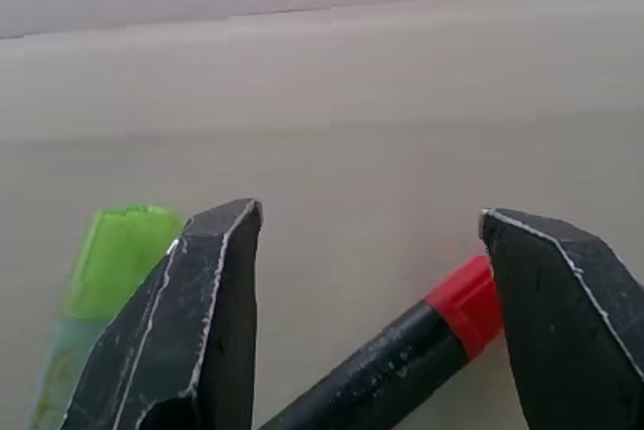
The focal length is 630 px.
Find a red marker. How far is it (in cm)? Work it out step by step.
Location: (347, 413)
Edges: (356, 351), (407, 413)
Apparent size = √((407 - 356)² + (413 - 351)²) = 80 px
Real size ≈ 1.5 cm
Distance = focal length · real size / apparent size = 630 · 1.5 / 80 = 11.8 cm
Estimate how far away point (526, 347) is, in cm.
8.2
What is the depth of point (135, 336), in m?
0.065
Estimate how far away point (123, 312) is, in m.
0.069
